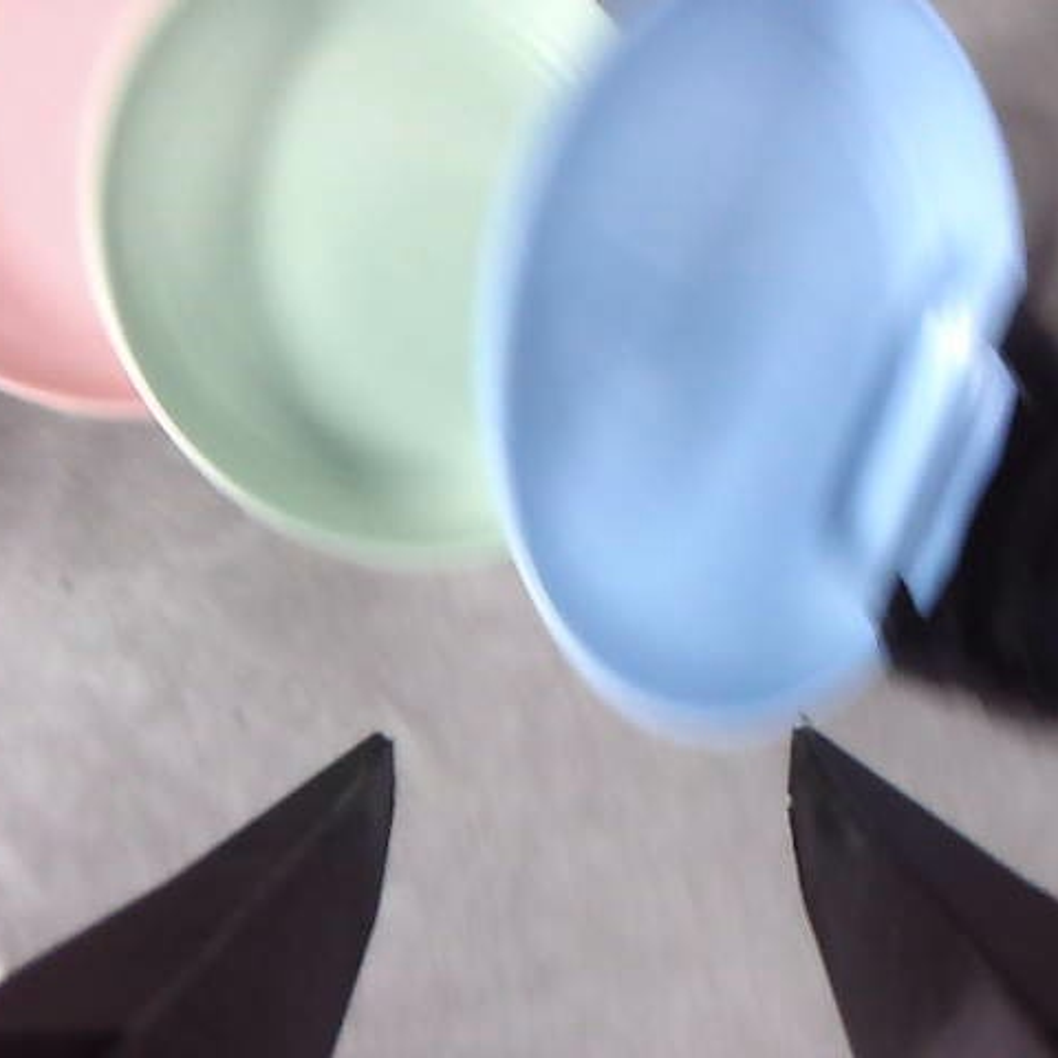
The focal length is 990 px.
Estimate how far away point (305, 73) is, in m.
0.31
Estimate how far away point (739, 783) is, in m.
0.34
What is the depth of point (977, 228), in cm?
29.2
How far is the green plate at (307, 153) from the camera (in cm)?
30.5
